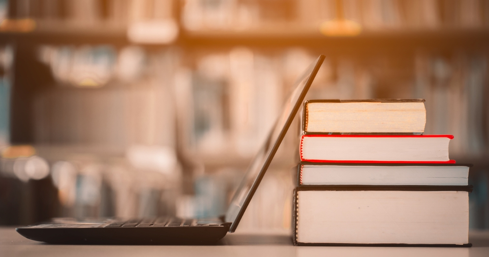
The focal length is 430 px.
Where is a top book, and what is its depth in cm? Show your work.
Pixel: (364, 116)
Edges: (303, 116), (425, 115)
Apparent size = √((425 - 303)² + (116 - 115)²) = 122 px
True size ≈ 14.1 cm
Distance = focal length · true size / apparent size = 430 · 14.1 / 122 = 49.7 cm
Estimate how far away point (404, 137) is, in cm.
49.2
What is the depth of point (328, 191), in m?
0.483
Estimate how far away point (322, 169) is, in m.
0.484
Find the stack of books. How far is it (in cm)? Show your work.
Pixel: (376, 177)
Edges: (300, 149), (467, 211)
Apparent size = √((467 - 300)² + (211 - 149)²) = 178 px
True size ≈ 19.9 cm
Distance = focal length · true size / apparent size = 430 · 19.9 / 178 = 48.1 cm
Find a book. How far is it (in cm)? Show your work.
Pixel: (381, 217)
Edges: (294, 217), (467, 215)
Apparent size = √((467 - 294)² + (217 - 215)²) = 173 px
True size ≈ 19.2 cm
Distance = focal length · true size / apparent size = 430 · 19.2 / 173 = 47.7 cm
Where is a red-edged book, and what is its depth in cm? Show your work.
Pixel: (375, 149)
Edges: (300, 149), (447, 149)
Apparent size = 447 - 300 = 147 px
True size ≈ 16.6 cm
Distance = focal length · true size / apparent size = 430 · 16.6 / 147 = 48.6 cm
